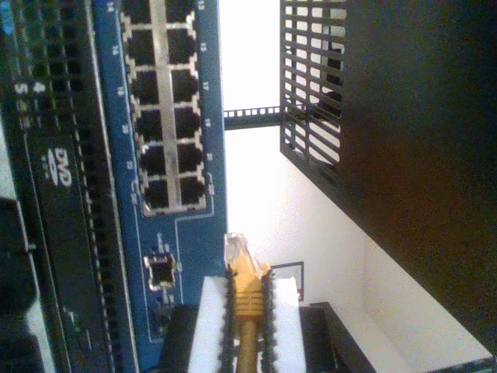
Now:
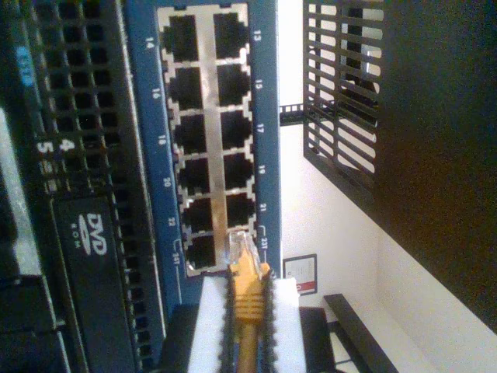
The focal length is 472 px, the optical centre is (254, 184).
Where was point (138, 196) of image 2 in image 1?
[99, 136]
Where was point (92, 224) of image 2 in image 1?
[58, 158]
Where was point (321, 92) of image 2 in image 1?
[297, 89]
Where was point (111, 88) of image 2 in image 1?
[76, 42]
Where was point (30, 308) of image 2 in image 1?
[5, 230]
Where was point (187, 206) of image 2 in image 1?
[143, 152]
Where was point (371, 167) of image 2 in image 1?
[337, 156]
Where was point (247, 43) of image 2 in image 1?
[192, 11]
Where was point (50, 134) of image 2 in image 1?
[26, 78]
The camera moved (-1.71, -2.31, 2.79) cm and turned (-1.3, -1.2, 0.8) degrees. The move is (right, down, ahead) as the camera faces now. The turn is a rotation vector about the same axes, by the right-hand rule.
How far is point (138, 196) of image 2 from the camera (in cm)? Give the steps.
In image 1: (99, 136)
Lens distortion: small
Without the rotation = (99, 136) rotated by (1.3, 1.2, -0.8) degrees = (109, 128)
Parallax in y = 128 - 196 = -68 px
Pixels from centre = 128 - 184 = -56 px
Depth = (focal length * move down - pixels from centre * move ahead) / parallax = (472 * (-2.31) - (-56) * 2.79) / (-68) = (-1090.32 - (-156.24)) / (-68) = -934.08 / (-68) = 13.7 cm
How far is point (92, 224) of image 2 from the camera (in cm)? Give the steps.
In image 1: (58, 158)
Lens distortion: small
Without the rotation = (58, 158) rotated by (1.3, 1.2, -0.8) degrees = (69, 150)
Parallax in y = 150 - 224 = -74 px
Pixels from centre = 150 - 184 = -34 px
Depth = (focal length * move down - pixels from centre * move ahead) / parallax = (472 * (-2.31) - (-34) * 2.79) / (-74) = (-1090.32 - (-94.86)) / (-74) = -995.46 / (-74) = 13.5 cm
